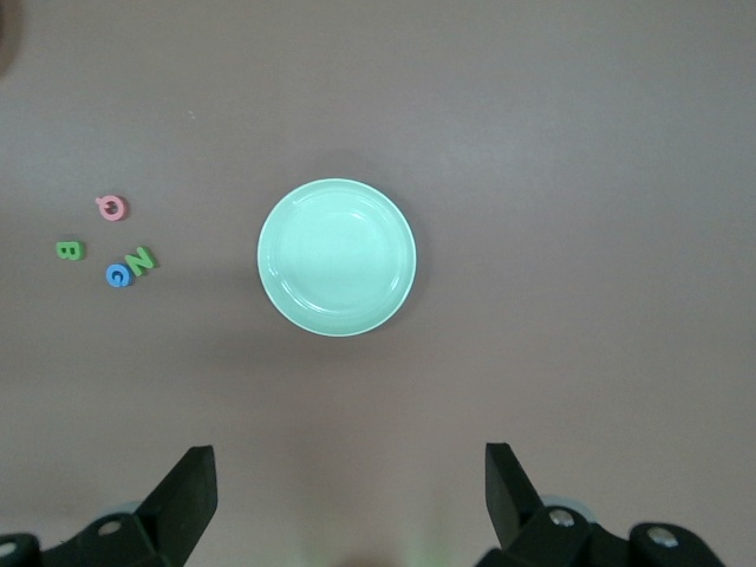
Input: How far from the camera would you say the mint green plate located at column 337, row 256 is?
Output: 0.592 m
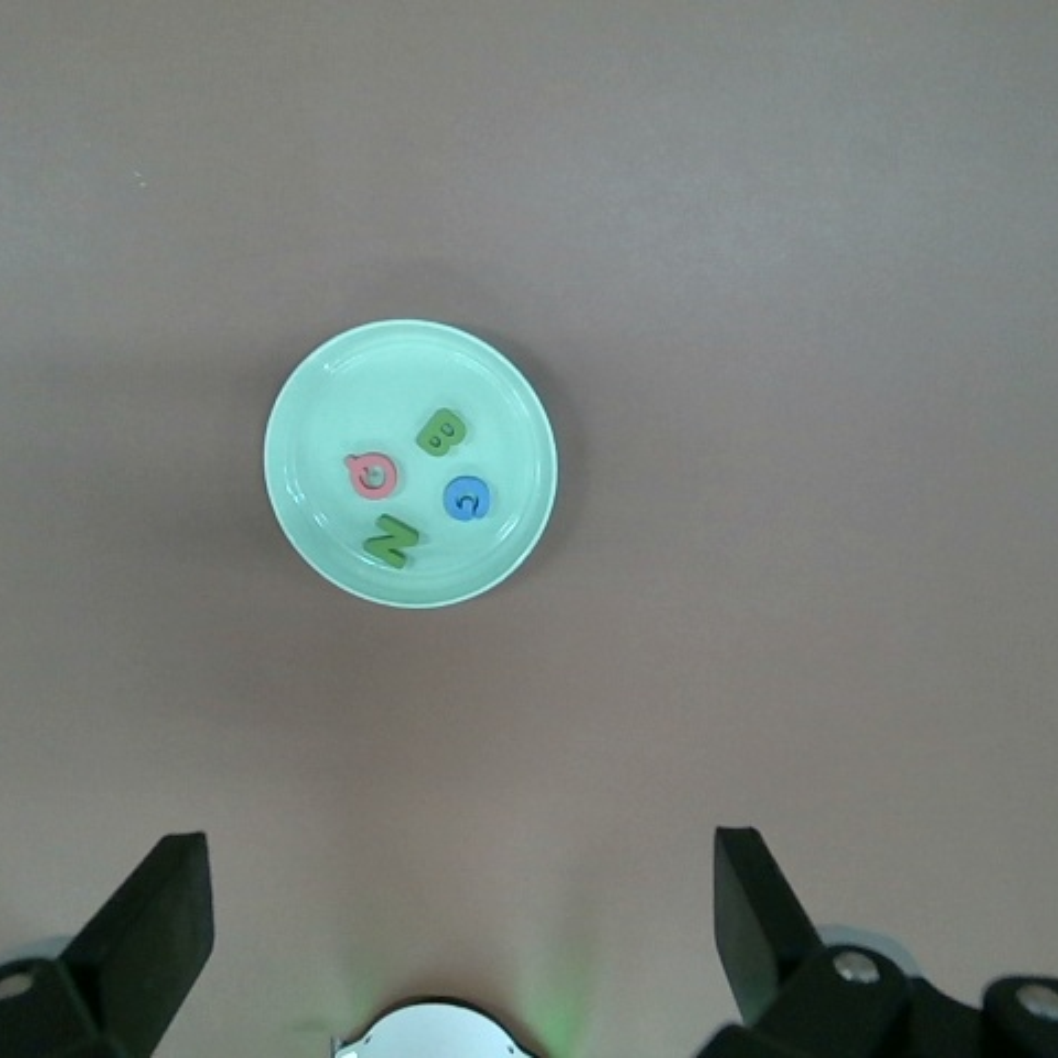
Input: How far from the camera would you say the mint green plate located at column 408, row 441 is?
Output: 0.592 m
